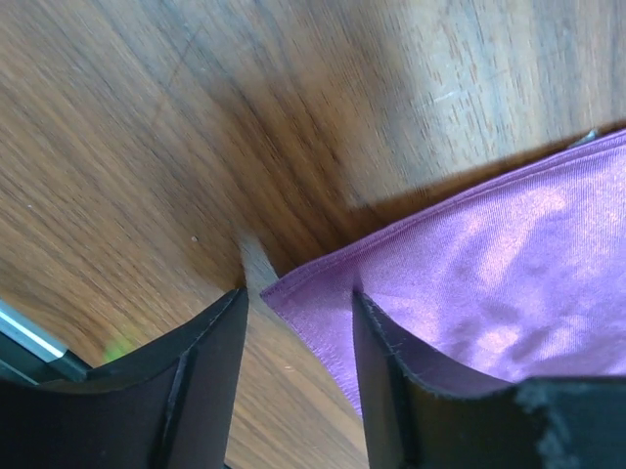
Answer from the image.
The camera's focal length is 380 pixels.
Depth estimate for the spot at column 283, row 112, please. Report lengths in millimeters. 109
Is the separation between the spot at column 113, row 138 and the camera under 160 mm? Yes or no? yes
Taking the spot at column 595, row 96 as the reference, how far behind it is the spot at column 330, row 348 in depth? Report lengths in millimeters. 61
The spot at column 267, row 282 or the spot at column 585, row 152, farther from camera? spot at column 267, row 282
distance the spot at column 330, row 348 and the spot at column 335, row 198
Report lengths in millimeters. 74
Along the viewing direction, how far away is the spot at column 335, row 198? Report lengths in millimeters. 124
If I drew a straight line from the spot at column 283, row 112 to the spot at column 113, row 138, how long would it be? Report lengths in millimeters. 52
How far apart, point to point, are the spot at column 585, row 152 and the spot at column 595, row 96? Report lengths in millimeters. 17
